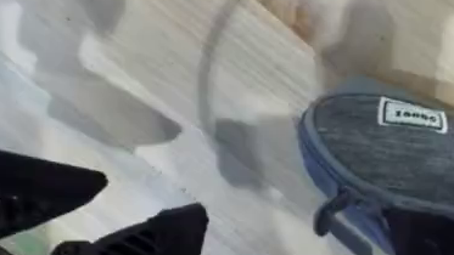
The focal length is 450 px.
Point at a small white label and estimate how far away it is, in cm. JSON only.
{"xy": [398, 112], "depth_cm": 24.5}
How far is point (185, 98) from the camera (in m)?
0.301
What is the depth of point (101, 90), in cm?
30.6
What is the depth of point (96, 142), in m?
0.322
